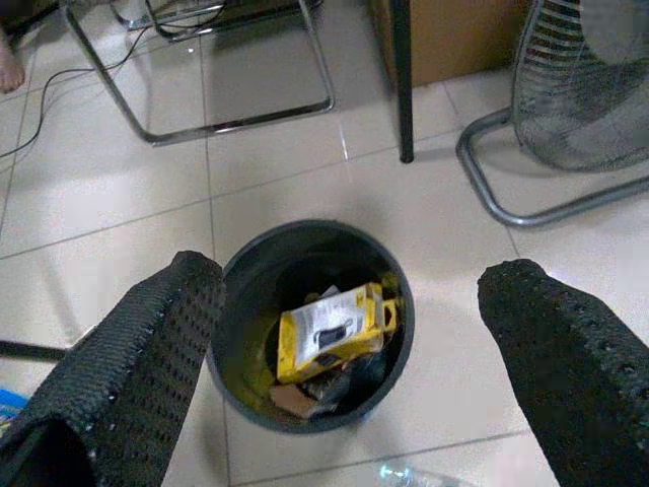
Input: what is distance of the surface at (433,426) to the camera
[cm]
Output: 62.2 centimeters
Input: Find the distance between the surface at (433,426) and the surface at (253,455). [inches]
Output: 11.6 inches
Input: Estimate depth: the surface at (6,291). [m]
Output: 0.902 meters
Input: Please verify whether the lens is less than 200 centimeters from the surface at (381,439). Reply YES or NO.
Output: YES
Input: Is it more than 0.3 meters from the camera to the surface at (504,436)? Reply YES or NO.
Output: YES
